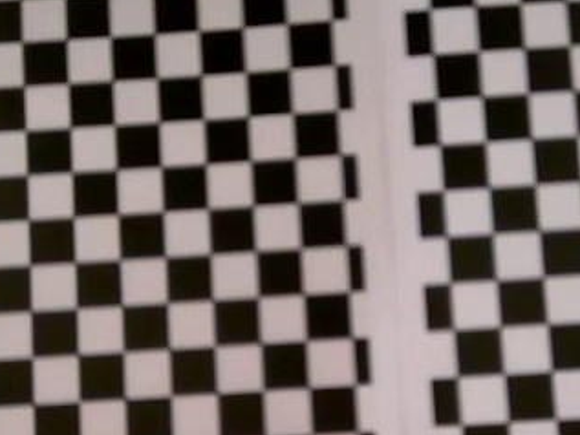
1. How far into the scene is pixel (105,209), counting from the camera in centimeters?
9.0
2. Quick one: depth of pixel (66,194) in centimeters?
9.1
3. Please tell me the depth of pixel (211,22) as seen from the camera. Measure in centimeters.
9.1
4. Can you tell how far pixel (127,176) is from the camera in centimeters?
9.0
5. Pixel (350,178) from pixel (127,176), distance in centimeters?
3.1
6. depth from camera for pixel (174,275)
Measure in centimeters.
8.9
7. So how far away from us is pixel (273,295) in this picture in centimeters?
8.8
